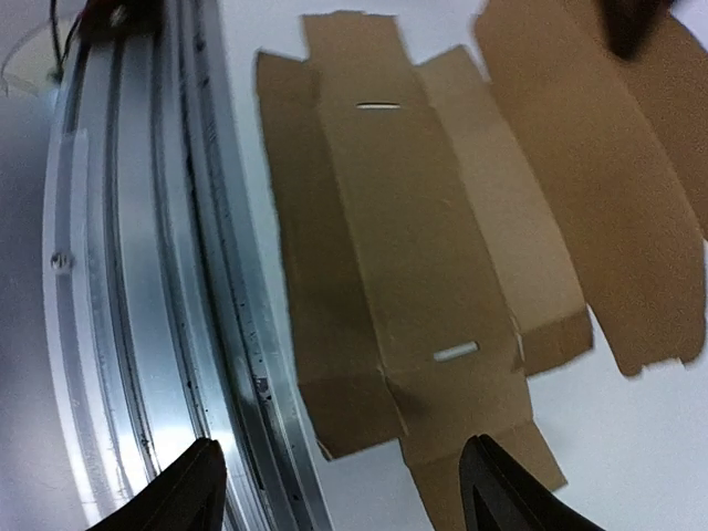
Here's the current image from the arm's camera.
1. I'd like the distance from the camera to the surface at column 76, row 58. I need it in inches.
8.2 inches
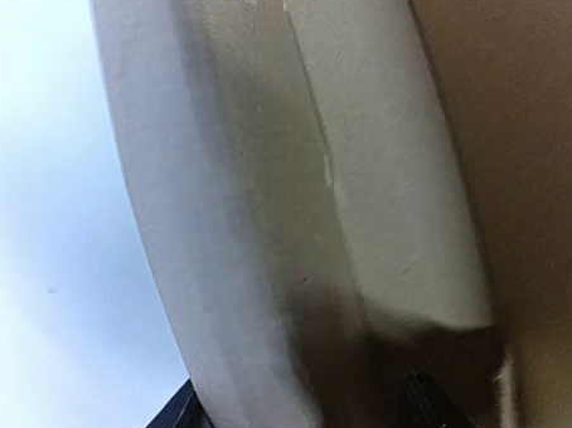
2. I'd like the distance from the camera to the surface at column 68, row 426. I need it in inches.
8.6 inches
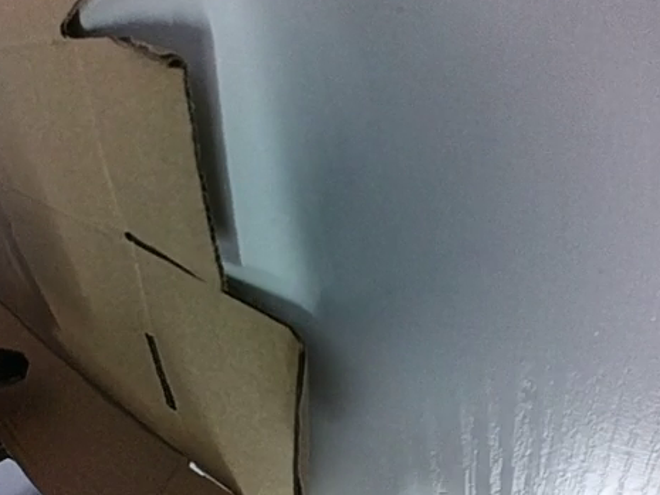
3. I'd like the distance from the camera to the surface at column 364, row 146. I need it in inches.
2.5 inches
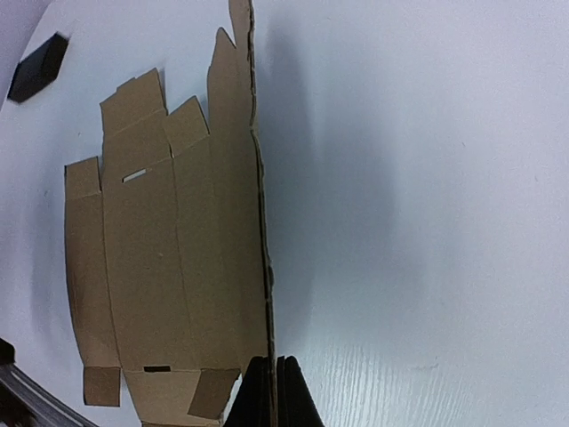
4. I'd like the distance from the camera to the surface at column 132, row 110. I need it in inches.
10.9 inches
